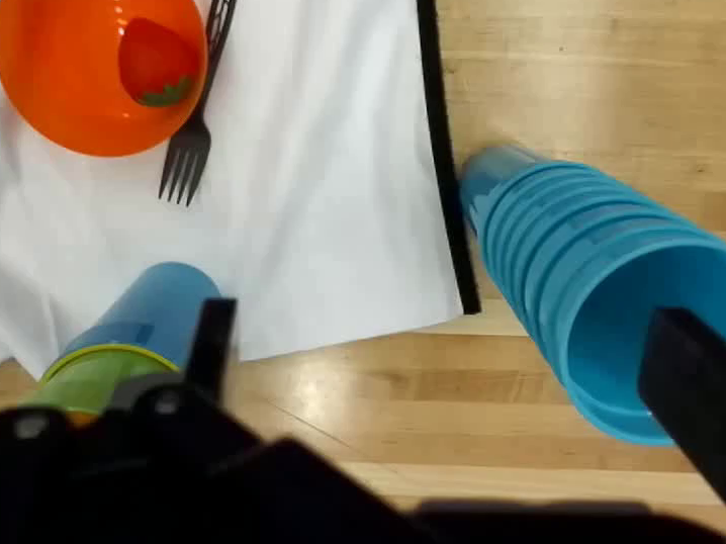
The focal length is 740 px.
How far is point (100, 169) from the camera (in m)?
0.474
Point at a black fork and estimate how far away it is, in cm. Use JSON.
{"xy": [189, 146], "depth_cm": 46.5}
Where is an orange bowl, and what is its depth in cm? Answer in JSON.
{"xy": [66, 40], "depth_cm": 44.0}
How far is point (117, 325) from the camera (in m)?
0.391
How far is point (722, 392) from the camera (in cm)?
13.1
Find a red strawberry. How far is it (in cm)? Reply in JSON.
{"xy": [152, 56], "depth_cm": 41.4}
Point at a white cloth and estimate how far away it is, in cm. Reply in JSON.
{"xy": [329, 92], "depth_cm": 45.4}
